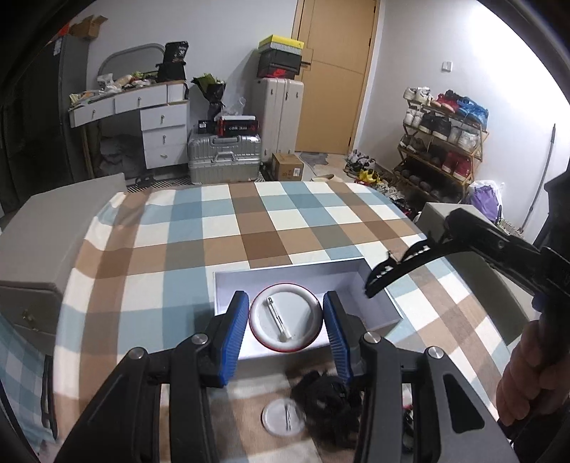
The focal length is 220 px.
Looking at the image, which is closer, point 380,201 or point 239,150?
point 380,201

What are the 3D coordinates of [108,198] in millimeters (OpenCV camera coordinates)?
(-378, -96, 347)

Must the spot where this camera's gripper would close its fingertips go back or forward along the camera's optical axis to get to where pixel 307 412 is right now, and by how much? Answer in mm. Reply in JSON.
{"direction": "forward", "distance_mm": 39}

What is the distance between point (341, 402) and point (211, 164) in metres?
1.387

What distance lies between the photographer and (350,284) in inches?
11.22

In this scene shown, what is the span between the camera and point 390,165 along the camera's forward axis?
75.85 inches

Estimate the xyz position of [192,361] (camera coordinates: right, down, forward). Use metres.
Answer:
(-0.033, 0.042, 0.064)

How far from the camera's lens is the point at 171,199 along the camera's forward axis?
0.429m

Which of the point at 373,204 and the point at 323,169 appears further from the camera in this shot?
the point at 323,169

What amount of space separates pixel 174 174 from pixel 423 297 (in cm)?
171.3

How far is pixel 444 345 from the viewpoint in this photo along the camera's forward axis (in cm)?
23.3

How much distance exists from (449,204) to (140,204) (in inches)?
32.23

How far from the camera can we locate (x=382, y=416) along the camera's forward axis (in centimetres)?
4.2

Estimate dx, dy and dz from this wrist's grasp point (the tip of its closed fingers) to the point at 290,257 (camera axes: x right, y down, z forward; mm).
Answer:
(8, -13, 209)

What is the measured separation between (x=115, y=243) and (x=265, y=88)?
1465mm

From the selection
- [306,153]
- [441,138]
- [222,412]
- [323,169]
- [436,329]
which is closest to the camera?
[222,412]

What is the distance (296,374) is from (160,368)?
0.584 feet

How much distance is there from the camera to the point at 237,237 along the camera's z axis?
36.1 centimetres

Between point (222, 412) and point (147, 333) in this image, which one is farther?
point (147, 333)

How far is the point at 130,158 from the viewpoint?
4.356 feet

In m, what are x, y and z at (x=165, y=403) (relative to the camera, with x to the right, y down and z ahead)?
(-0.120, 0.160, 0.150)

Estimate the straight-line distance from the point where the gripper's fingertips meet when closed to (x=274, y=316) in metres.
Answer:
0.014

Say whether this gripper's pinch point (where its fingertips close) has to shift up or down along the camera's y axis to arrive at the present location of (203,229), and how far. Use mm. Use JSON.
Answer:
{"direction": "up", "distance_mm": 58}

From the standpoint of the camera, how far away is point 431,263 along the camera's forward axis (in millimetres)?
374

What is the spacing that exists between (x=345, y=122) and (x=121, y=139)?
2.232 meters

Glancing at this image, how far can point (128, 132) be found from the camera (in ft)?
4.383

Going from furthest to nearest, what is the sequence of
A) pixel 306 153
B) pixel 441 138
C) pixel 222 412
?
pixel 306 153 > pixel 441 138 > pixel 222 412
